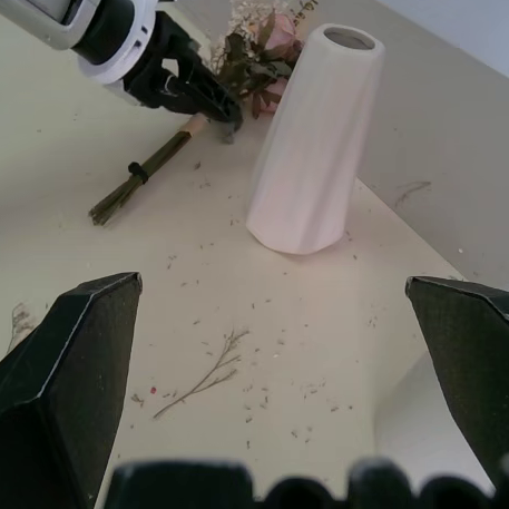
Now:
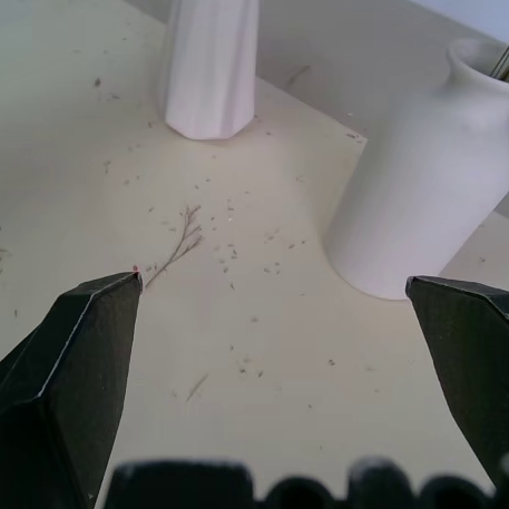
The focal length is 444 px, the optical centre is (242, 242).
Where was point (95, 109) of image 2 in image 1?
[183, 195]
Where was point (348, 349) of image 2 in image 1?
out of view
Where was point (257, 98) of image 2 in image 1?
[357, 212]
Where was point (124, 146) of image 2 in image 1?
[196, 242]
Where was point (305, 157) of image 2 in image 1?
[389, 296]
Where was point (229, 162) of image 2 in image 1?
[300, 283]
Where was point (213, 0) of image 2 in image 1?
[311, 123]
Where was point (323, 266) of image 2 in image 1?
[365, 447]
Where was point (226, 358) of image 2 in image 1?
out of view
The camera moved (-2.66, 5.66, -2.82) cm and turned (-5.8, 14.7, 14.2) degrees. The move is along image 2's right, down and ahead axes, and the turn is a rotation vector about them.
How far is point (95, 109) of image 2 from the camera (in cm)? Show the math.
In image 1: (183, 195)
Lens distortion: small
Without the rotation = (183, 195) rotated by (5.8, -14.7, -14.2) degrees = (43, 176)
Disparity in y = 176 - 109 = 67 px
Pixels from centre = 176 - 242 = -66 px
Depth = (focal length · move down - pixels from centre · move ahead) / disparity = (444 · 5.66 - (-66) · (-2.82)) / 67 = (2513.04 - 186.12) / 67 = 2326.92 / 67 = 34.7 cm
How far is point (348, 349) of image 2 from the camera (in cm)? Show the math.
In image 1: out of view, so can't triangulate
Estimated depth ≈ 24.3 cm
